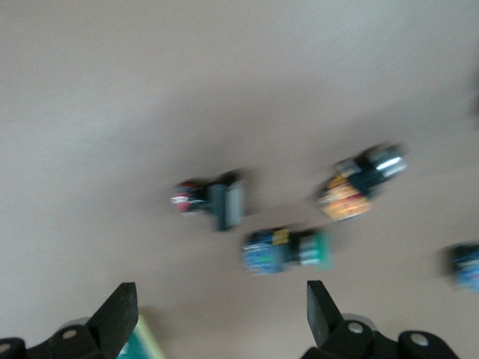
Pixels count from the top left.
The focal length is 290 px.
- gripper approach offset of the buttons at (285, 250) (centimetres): 11
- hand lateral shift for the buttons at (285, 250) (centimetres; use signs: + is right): +5
